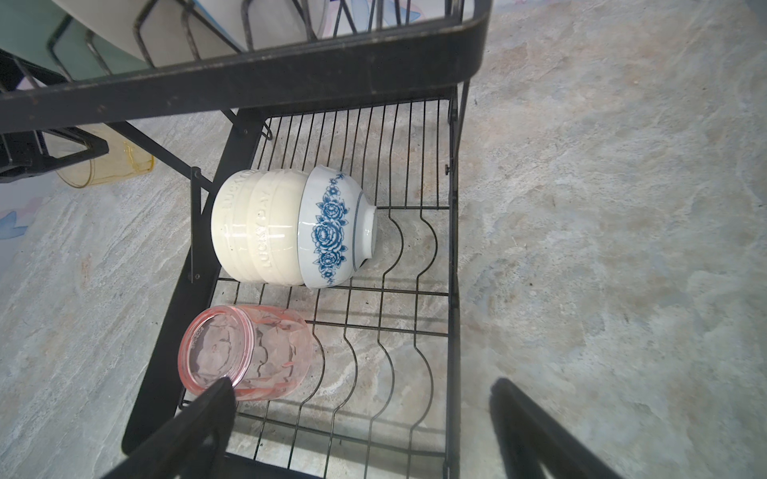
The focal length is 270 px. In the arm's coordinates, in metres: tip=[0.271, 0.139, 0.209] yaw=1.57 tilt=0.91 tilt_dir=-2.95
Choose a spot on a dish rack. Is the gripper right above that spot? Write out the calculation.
Dish rack: at (384, 404)
Going straight down, the gripper lands at: (407, 376)
Error right in the image ≈ -0.024 m
Error up in the image ≈ -0.023 m
Image right, in the arm's axes = (cos(yaw), sin(yaw)) = (cos(1.57), sin(1.57)) = (0.001, 1.000)
Image up, in the arm's axes = (-sin(yaw), cos(yaw)) = (-1.000, 0.001)
Move = error right · image right + error up · image up = -0.024 · (0.001, 1.000) + (-0.023) · (-1.000, 0.001) = (0.023, -0.024) m
New position = tip + move = (0.271, 0.139) + (0.023, -0.024) = (0.294, 0.115) m
Length of the move = √(0.023² + (-0.024)²) = 0.033 m
Lined up (within 0.02 m)? 0.033 ≥ 0.02, so no
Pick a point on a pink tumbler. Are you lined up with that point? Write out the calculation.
Pink tumbler: at (249, 343)
Going straight down, the gripper lands at: (407, 376)
Error right in the image ≈ -0.107 m
Error up in the image ≈ 0.025 m
Image right, in the arm's axes = (cos(yaw), sin(yaw)) = (cos(1.57), sin(1.57)) = (0.001, 1.000)
Image up, in the arm's axes = (-sin(yaw), cos(yaw)) = (-1.000, 0.001)
Move = error right · image right + error up · image up = -0.107 · (0.001, 1.000) + 0.025 · (-1.000, 0.001) = (-0.025, -0.107) m
New position = tip + move = (0.271, 0.139) + (-0.025, -0.107) = (0.246, 0.032) m
Length of the move = √((-0.025)² + (-0.107)²) = 0.110 m
Lined up (within 0.02 m)? 0.110 ≥ 0.02, so no
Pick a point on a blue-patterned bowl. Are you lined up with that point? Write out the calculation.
Blue-patterned bowl: at (336, 213)
Going straight down, the gripper lands at: (407, 376)
Error right in the image ≈ -0.040 m
Error up in the image ≈ 0.118 m
Image right, in the arm's axes = (cos(yaw), sin(yaw)) = (cos(1.57), sin(1.57)) = (0.001, 1.000)
Image up, in the arm's axes = (-sin(yaw), cos(yaw)) = (-1.000, 0.001)
Move = error right · image right + error up · image up = -0.040 · (0.001, 1.000) + 0.118 · (-1.000, 0.001) = (-0.118, -0.040) m
New position = tip + move = (0.271, 0.139) + (-0.118, -0.040) = (0.153, 0.099) m
Length of the move = √((-0.118)² + (-0.040)²) = 0.125 m
Lined up (within 0.02 m)? 0.125 ≥ 0.02, so no
